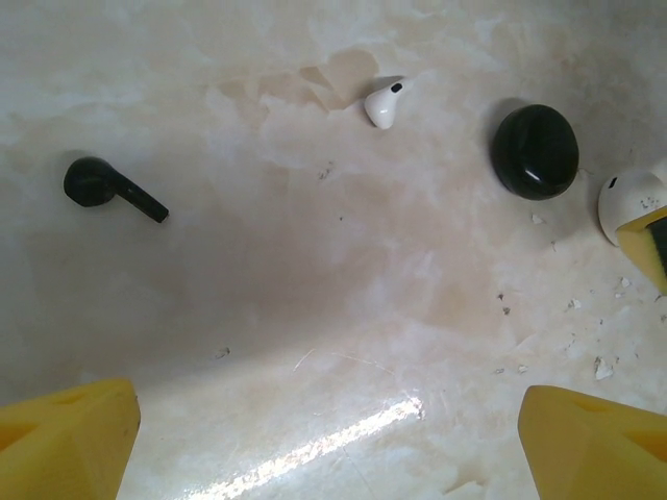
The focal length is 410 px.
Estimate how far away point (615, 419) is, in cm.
7.0
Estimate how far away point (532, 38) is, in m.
0.24
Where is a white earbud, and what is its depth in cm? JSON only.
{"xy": [380, 103], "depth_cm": 17.7}
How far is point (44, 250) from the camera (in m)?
0.13
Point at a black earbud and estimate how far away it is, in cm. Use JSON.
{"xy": [94, 181], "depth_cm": 13.2}
